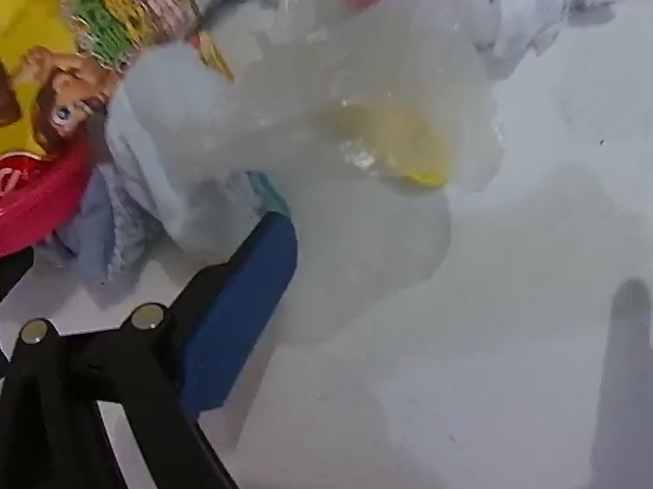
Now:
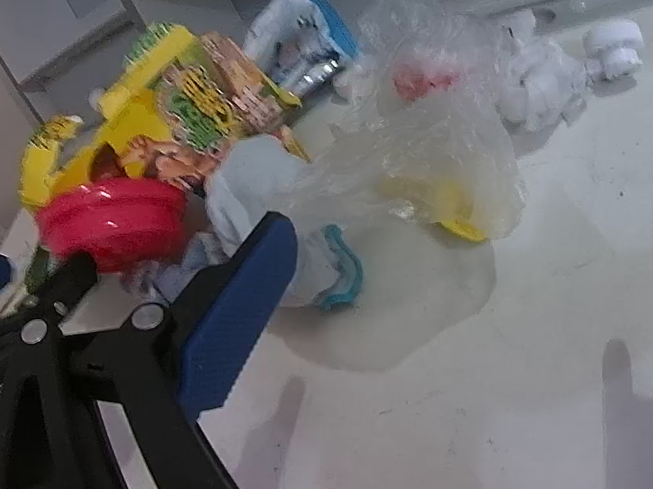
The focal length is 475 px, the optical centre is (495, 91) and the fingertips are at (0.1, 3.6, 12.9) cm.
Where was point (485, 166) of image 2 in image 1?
[456, 99]
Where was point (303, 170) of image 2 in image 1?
[225, 92]
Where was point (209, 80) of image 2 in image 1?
out of view
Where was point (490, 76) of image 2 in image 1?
out of view
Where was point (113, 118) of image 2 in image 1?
[7, 23]
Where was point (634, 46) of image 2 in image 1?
out of view
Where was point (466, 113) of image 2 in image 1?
[431, 31]
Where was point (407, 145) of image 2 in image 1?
[363, 69]
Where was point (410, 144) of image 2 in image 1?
[367, 68]
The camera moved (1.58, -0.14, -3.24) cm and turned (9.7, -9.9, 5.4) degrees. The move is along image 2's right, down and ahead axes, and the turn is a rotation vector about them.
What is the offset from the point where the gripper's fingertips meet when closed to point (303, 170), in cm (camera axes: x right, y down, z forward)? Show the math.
Match in image 1: (225, 92)
Lens distortion: too large to triangulate
Estimated depth ~ 16.6 cm
Right of the camera ~ -7.2 cm
Down from the camera ~ 3.0 cm
From the fingertips = (right, down, depth) - fingertips = (-7.2, 3.0, 16.6) - (0.1, 3.6, 12.9) = (-7.3, -0.6, 3.7) cm
Between the fingers? no
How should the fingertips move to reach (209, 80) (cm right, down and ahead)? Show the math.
Match in image 1: out of view, so can't triangulate
Estimated depth ~ 19.2 cm
Right of the camera ~ -13.4 cm
Down from the camera ~ -0.5 cm
From the fingertips = (right, down, depth) - fingertips = (-13.4, -0.5, 19.2) - (0.1, 3.6, 12.9) = (-13.5, -4.1, 6.3) cm
Between the fingers? no
